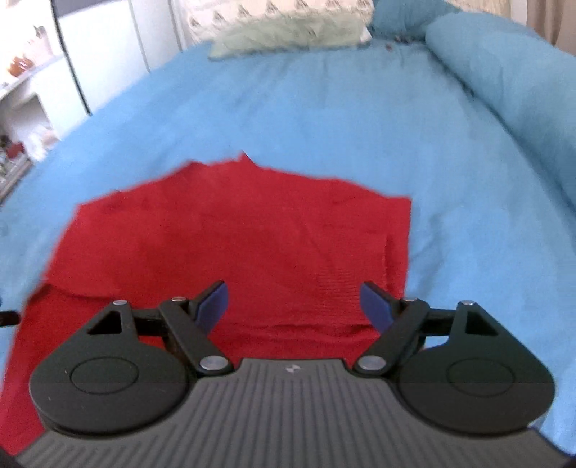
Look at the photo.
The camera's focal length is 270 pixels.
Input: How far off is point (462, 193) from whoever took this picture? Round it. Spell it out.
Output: twenty-eight centimetres
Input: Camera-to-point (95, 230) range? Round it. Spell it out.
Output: twenty-eight centimetres
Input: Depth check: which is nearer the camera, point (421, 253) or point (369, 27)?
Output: point (421, 253)
